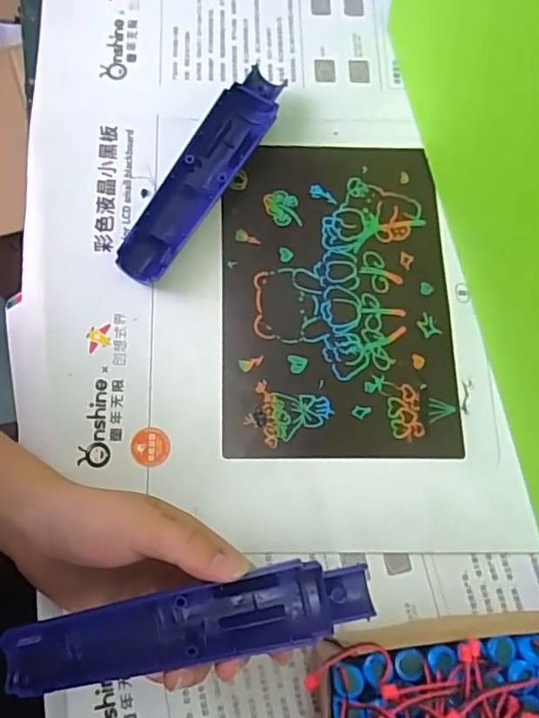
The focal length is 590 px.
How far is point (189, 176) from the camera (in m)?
0.372
